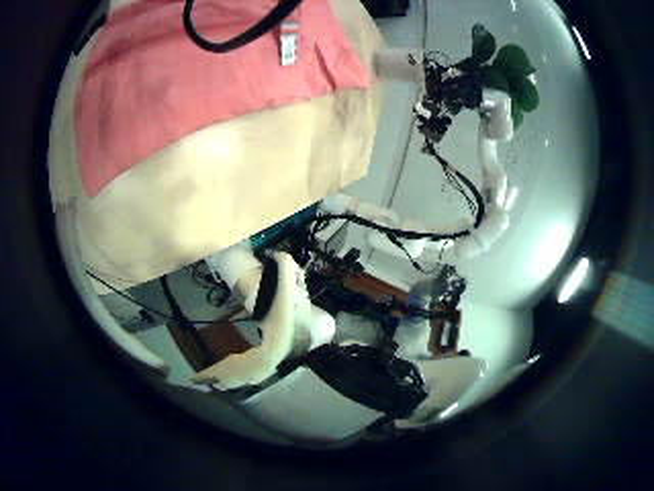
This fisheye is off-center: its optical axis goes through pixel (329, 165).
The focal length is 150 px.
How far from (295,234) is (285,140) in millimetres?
356

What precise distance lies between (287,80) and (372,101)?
21.29 inches

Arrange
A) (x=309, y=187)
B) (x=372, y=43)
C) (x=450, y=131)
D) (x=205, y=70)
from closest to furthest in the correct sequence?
(x=205, y=70), (x=309, y=187), (x=372, y=43), (x=450, y=131)

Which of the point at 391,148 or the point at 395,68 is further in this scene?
the point at 391,148

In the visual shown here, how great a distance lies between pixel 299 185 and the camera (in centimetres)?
43.8

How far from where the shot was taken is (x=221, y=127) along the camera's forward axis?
0.721 feet

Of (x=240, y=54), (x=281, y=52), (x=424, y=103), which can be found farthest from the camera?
(x=424, y=103)

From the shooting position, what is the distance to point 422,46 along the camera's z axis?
0.936 m

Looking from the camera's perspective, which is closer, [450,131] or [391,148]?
[450,131]

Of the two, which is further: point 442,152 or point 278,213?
point 442,152

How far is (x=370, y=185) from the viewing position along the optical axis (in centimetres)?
143.1

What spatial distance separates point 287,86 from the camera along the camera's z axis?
0.284 meters

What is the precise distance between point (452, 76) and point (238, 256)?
0.651m

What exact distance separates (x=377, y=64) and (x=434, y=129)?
0.477 m

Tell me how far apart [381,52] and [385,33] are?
82.4 centimetres

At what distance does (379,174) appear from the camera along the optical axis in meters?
1.370

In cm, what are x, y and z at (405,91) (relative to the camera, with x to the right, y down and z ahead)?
(62.0, -60.8, 110.3)

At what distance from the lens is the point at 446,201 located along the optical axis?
107.0cm

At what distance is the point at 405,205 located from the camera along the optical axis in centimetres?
127.7

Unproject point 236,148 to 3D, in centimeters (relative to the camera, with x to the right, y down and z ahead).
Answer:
(-16.9, -3.2, 25.3)

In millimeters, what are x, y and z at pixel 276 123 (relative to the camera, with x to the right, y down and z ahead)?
(-112, -90, 314)

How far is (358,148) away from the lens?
0.719 metres

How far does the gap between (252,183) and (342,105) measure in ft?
1.217
